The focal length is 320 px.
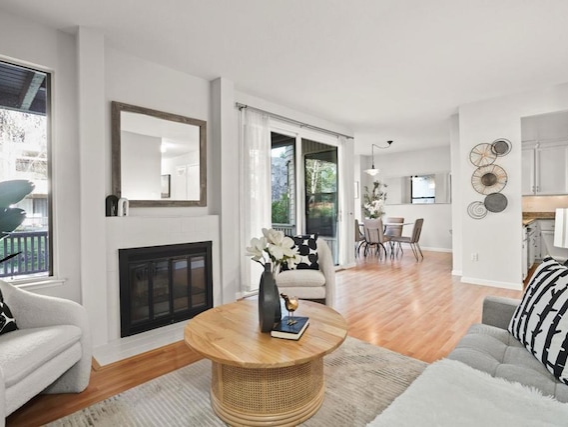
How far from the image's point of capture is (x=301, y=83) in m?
3.93

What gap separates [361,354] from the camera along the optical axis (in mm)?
2417

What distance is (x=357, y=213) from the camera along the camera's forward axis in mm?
9246

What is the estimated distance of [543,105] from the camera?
13.2 feet

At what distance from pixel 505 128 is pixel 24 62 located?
5437 mm

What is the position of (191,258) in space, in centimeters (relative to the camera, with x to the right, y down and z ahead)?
(-100, 48, 348)

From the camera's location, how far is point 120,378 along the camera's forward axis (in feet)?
7.34

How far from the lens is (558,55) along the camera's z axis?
3.19 metres

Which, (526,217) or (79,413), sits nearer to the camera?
(79,413)

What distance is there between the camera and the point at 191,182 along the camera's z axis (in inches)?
144

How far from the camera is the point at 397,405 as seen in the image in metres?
1.04

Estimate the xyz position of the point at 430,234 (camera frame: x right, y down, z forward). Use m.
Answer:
(3.90, 0.56, 8.32)

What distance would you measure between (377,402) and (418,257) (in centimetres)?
594

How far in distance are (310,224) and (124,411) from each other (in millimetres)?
4103

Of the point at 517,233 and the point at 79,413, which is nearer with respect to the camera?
the point at 79,413

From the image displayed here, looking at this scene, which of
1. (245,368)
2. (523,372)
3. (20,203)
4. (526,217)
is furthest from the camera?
(526,217)

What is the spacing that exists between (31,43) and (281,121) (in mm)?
2914

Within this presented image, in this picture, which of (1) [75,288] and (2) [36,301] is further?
(1) [75,288]

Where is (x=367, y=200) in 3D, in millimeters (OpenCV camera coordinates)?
(2373, -366, 8902)

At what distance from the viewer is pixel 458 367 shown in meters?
1.26

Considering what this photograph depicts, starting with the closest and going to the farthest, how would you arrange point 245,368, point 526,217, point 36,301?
1. point 245,368
2. point 36,301
3. point 526,217

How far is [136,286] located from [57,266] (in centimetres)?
65

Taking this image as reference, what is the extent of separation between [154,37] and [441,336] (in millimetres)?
3685
